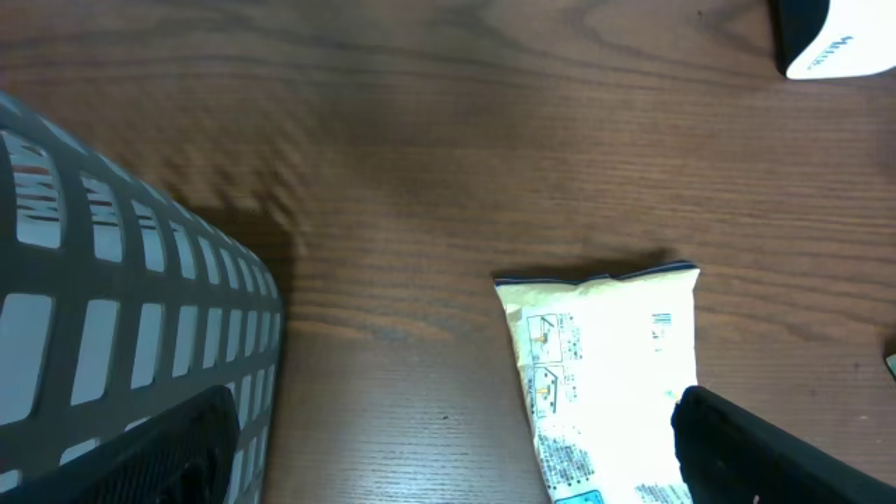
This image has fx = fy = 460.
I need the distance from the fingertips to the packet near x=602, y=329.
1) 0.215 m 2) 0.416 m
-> 1
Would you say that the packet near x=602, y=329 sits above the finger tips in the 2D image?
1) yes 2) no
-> 1
